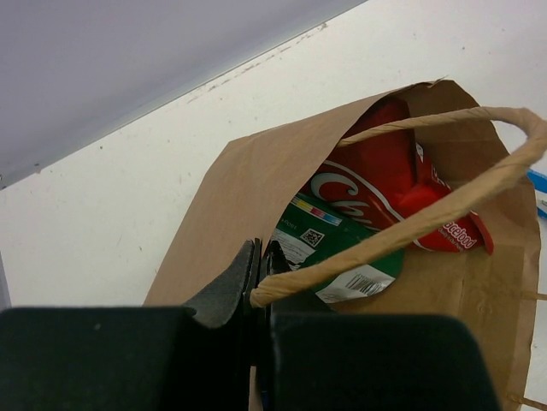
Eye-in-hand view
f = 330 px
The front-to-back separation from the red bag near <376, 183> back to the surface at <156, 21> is 10.5 in.
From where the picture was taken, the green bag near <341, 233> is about 10.8 in away.
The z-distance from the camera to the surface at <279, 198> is 5.7 in.
